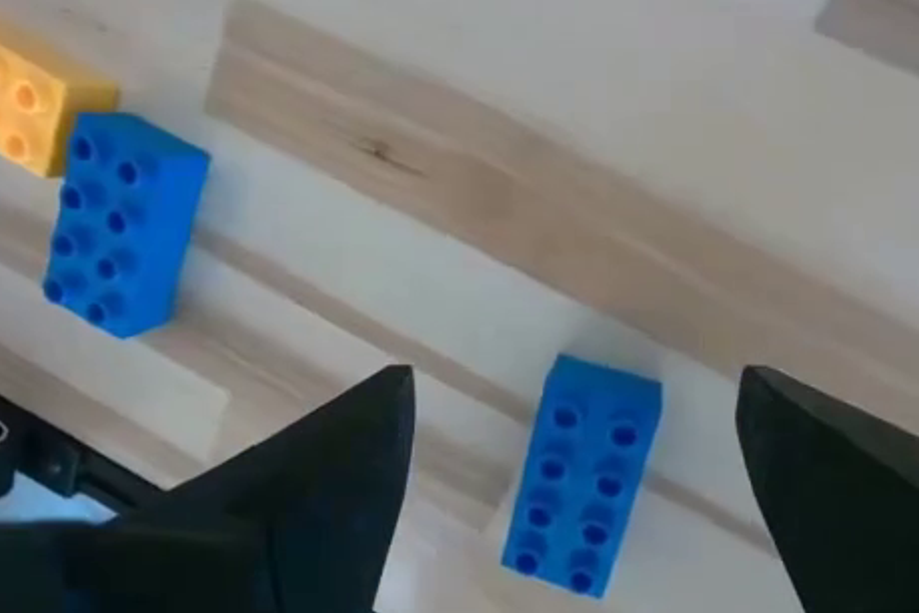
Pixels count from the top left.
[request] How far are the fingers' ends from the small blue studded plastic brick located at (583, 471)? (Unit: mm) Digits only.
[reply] 79
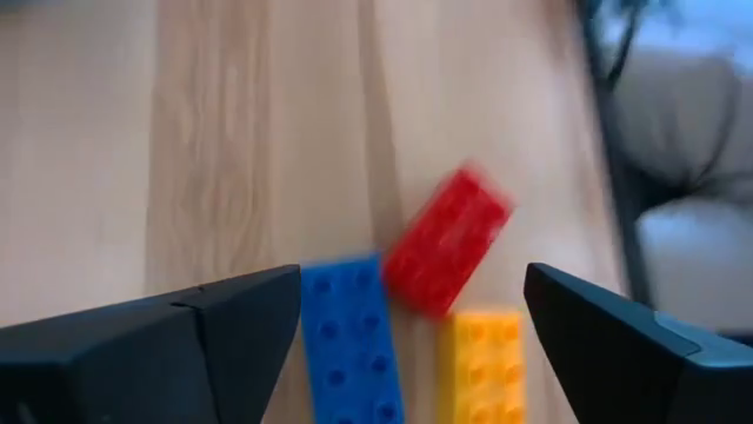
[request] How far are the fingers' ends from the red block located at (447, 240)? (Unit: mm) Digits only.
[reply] 52
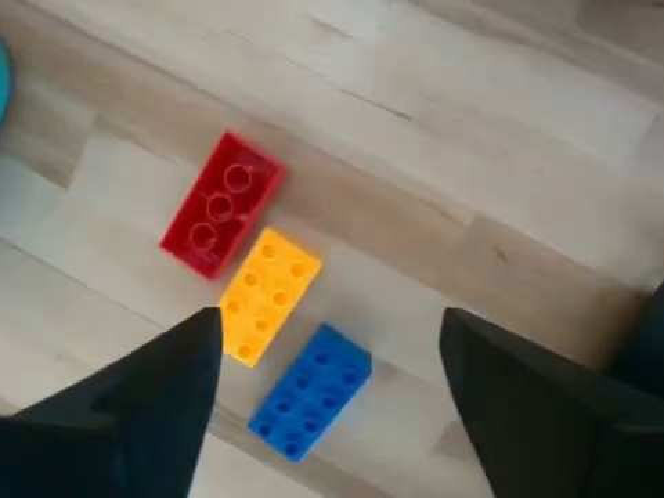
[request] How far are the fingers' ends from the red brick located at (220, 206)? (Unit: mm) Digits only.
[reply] 127
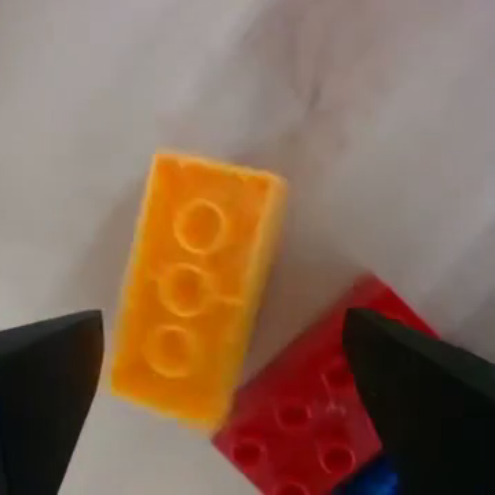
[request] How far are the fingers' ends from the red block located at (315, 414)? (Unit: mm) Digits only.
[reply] 31
